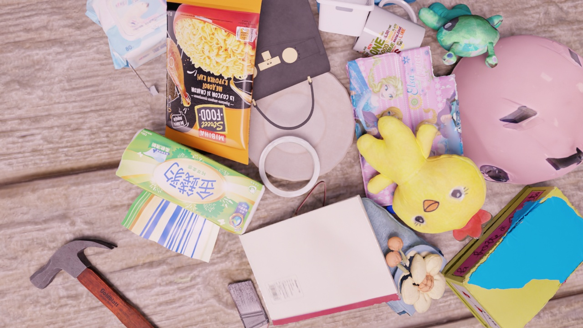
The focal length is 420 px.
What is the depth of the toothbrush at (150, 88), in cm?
57.2
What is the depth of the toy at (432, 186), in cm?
59.1
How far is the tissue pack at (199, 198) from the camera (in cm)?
60.2
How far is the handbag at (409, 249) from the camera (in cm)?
61.7
